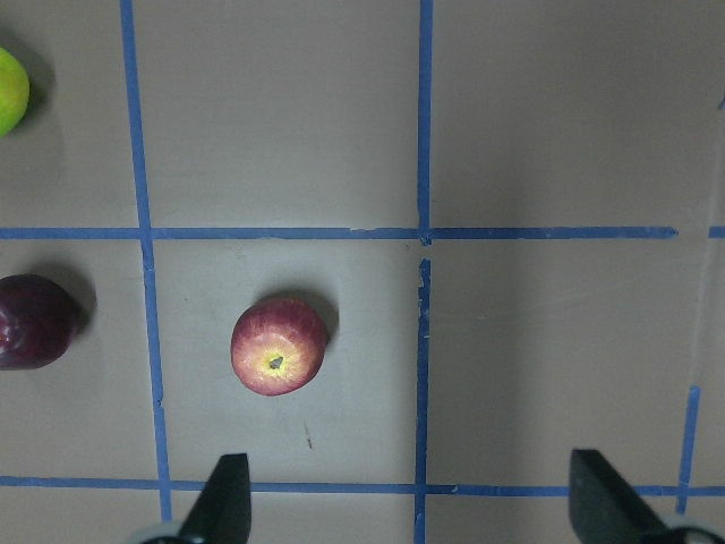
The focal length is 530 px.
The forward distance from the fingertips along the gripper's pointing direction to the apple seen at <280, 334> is 24 cm.
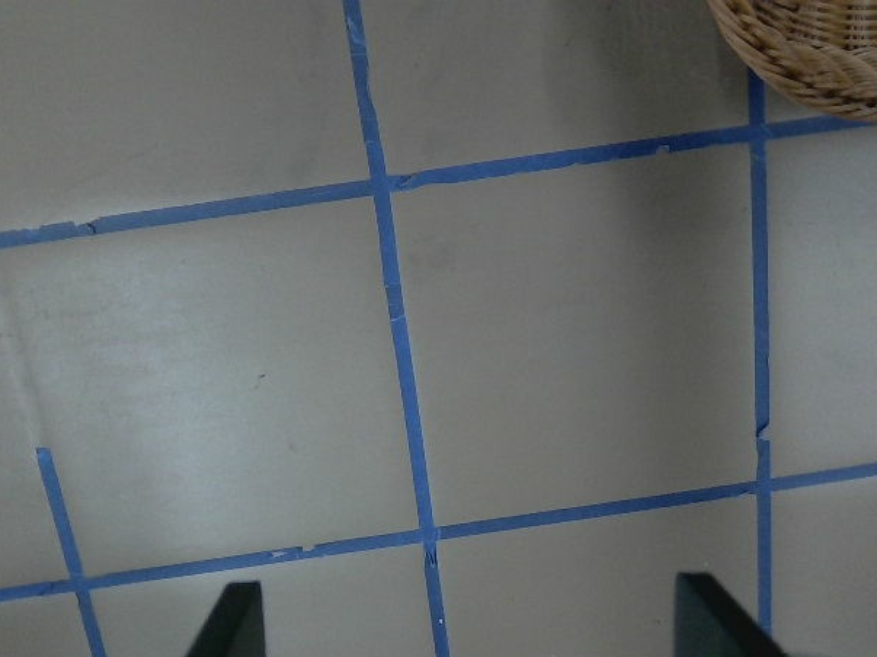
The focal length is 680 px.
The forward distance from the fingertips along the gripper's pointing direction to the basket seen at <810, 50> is 26 cm.
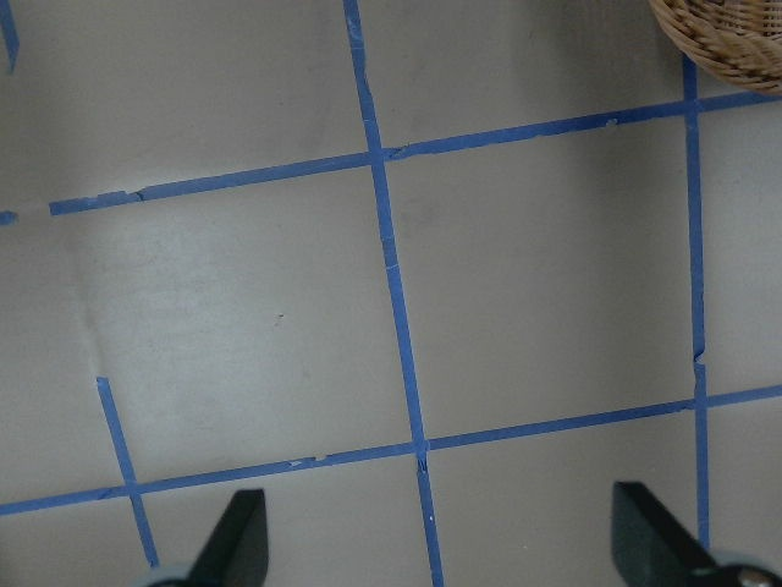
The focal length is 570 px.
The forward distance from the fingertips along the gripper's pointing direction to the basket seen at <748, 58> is 22 cm.
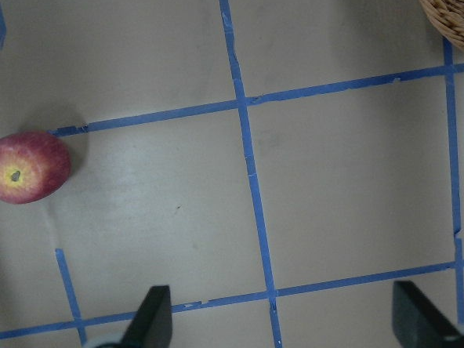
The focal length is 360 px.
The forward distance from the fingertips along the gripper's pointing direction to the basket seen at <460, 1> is 25 cm.
